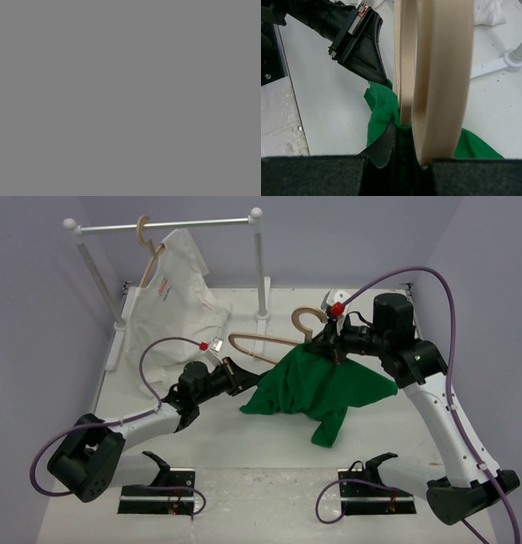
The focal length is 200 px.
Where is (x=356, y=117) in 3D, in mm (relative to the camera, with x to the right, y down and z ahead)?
(-83, 46, 494)

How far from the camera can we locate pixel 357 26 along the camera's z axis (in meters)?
0.30

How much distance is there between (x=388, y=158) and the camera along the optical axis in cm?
7.4

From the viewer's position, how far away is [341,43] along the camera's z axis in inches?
12.08

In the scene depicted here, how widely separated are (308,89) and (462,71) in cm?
52.9

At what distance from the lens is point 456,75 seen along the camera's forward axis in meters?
0.05

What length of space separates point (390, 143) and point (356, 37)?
250 mm

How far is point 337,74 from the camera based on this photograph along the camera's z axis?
1.757ft

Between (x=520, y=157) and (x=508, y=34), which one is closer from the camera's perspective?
(x=520, y=157)

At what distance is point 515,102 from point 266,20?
1.804ft

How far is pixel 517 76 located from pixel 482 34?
15.0 centimetres

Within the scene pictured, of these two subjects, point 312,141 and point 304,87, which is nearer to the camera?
point 312,141

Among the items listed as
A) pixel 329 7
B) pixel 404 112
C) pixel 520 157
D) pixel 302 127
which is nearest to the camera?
pixel 404 112

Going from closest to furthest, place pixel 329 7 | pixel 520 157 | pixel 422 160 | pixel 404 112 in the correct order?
1. pixel 422 160
2. pixel 404 112
3. pixel 329 7
4. pixel 520 157

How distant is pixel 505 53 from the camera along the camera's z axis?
495mm

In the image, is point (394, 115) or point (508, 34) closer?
point (394, 115)

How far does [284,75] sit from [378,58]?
334 mm

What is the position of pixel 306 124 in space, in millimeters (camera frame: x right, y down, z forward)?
(-200, 63, 497)

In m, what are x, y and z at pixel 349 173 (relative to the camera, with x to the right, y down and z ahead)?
(-0.007, 0.012, 0.033)

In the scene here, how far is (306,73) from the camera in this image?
0.54 m

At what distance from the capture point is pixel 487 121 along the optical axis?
0.47m

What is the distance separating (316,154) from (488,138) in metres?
0.40

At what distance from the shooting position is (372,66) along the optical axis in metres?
0.33
